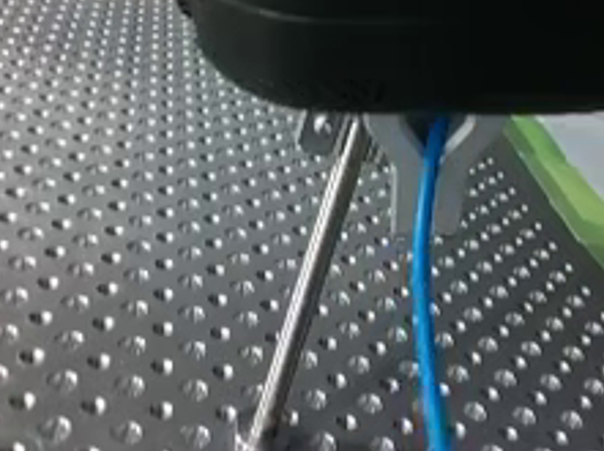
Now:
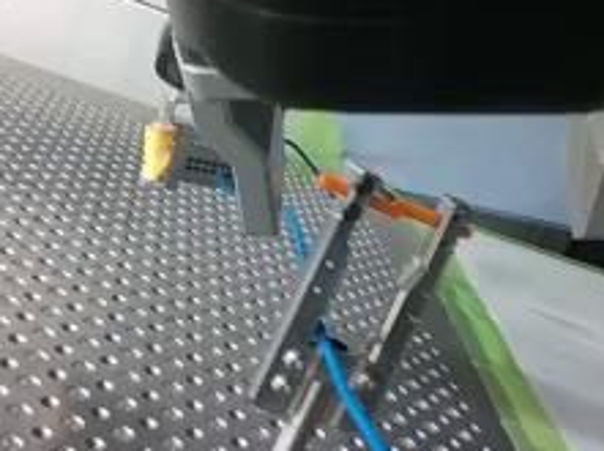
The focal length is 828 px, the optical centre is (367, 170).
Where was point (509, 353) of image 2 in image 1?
[552, 143]
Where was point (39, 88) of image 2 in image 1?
out of view
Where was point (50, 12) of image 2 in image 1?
out of view
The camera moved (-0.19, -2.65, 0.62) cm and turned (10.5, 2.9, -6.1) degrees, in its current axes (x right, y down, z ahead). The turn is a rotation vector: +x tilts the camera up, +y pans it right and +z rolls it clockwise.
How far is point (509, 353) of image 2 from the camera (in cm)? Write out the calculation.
In image 1: (552, 143)
Lens distortion: small
Without the rotation = (552, 143) rotated by (-10.5, -2.9, 6.1) degrees = (504, 313)
Parallax in y = 313 - 353 = -40 px
Pixels from centre = 313 - 170 = 143 px
Depth = (focal length · move down - pixels from centre · move ahead) / parallax = (828 · (-2.65) - 143 · 0.62) / (-40) = (-2194.2 - 88.66) / (-40) = -2282.86 / (-40) = 57.1 cm
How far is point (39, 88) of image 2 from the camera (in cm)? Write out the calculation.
In image 1: out of view, so can't triangulate
Depth by eye ≈ 71.2 cm
